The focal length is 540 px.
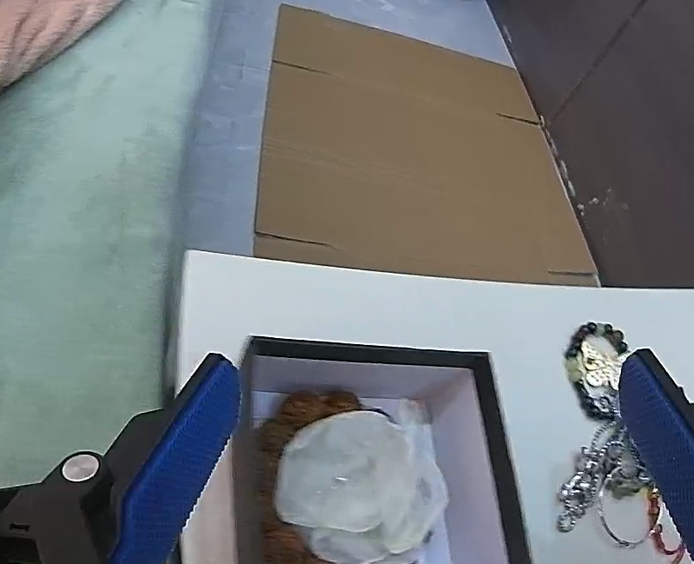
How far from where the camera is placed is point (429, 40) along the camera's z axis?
1.330 meters

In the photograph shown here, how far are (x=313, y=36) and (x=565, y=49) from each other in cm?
63.8

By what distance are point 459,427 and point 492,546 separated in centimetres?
5.9

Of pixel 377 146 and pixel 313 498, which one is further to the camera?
pixel 377 146

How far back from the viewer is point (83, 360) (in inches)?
9.18

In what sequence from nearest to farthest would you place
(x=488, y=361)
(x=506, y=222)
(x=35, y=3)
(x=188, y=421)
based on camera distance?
(x=188, y=421)
(x=488, y=361)
(x=35, y=3)
(x=506, y=222)

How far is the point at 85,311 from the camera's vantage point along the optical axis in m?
0.245

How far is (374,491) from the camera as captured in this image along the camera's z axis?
20.8 cm

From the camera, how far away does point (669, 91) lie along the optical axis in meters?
0.858

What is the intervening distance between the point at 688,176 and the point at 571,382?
2.437ft

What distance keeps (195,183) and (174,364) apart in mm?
654

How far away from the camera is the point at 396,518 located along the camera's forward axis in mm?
205

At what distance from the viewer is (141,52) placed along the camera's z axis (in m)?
0.351

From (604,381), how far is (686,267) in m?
0.675

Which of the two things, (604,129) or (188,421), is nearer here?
(188,421)

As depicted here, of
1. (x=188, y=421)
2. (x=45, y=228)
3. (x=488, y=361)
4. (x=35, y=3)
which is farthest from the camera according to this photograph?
(x=35, y=3)

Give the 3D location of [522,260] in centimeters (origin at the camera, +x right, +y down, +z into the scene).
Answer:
(33.9, -3.9, 99.8)

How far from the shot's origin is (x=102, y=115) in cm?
30.7

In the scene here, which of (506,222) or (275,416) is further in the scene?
(506,222)

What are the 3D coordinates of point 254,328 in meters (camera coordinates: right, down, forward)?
(-0.047, 0.024, 0.267)

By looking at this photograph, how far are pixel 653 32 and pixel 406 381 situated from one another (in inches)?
41.20

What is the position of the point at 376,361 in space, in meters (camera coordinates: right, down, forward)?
(0.012, 0.033, 0.221)

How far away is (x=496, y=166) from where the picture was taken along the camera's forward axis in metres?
1.125
